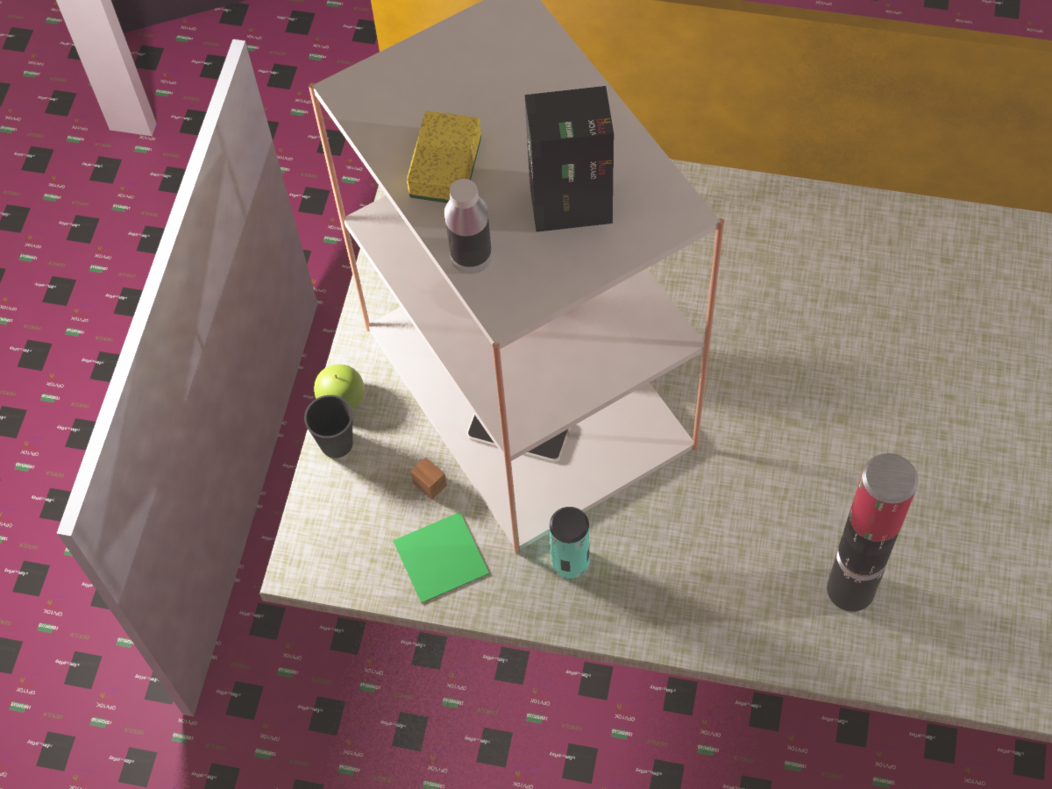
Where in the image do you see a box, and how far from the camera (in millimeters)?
(570, 158), 1835 millimeters

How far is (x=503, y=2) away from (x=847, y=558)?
833 millimetres

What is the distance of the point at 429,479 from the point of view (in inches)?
94.94

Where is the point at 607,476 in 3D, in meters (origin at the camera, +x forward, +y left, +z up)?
(2.435, -0.115, -0.117)

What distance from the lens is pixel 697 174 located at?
8.831 feet

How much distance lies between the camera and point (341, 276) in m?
3.42

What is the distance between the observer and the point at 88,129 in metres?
3.62

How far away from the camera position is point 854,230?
263.2 cm

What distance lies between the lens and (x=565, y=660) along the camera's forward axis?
119.15 inches

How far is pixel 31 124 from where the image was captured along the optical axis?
3630 millimetres

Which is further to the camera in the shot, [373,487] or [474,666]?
[474,666]

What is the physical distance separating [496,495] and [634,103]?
0.65 metres

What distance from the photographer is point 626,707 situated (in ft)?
9.79

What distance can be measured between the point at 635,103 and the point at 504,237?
724mm

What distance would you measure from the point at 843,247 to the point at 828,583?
22.25 inches

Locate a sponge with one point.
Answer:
[443,154]

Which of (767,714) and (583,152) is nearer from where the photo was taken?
(583,152)

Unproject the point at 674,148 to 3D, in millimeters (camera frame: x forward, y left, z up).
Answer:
(2680, -233, 385)
